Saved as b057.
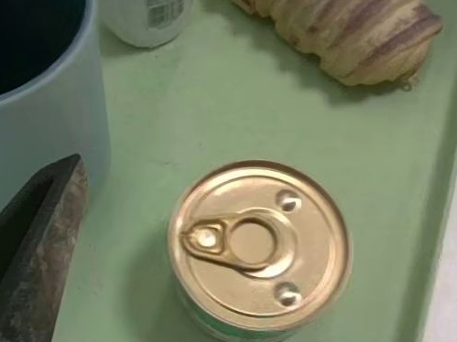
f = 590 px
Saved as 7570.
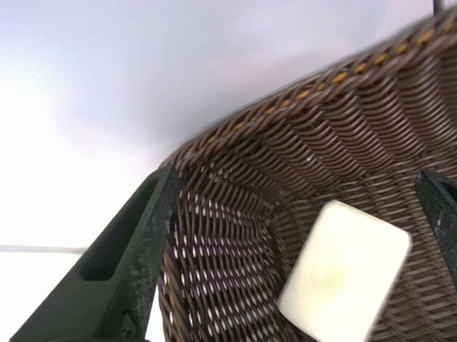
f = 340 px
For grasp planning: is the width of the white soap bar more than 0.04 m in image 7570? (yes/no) yes
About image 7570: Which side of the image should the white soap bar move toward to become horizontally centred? left
